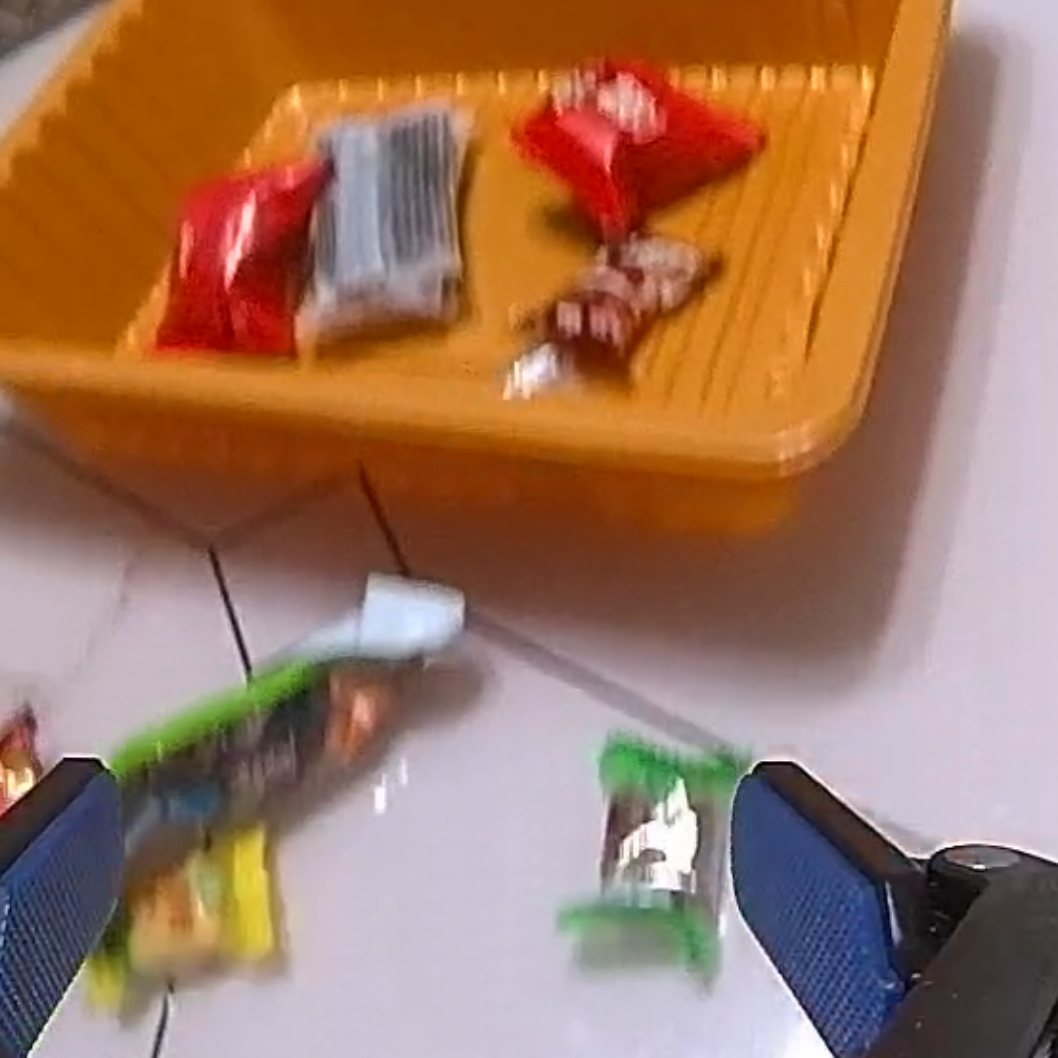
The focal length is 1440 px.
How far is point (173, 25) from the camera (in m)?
0.465
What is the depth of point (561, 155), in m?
0.381
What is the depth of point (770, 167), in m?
0.389
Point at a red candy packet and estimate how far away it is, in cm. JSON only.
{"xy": [617, 136], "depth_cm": 37.2}
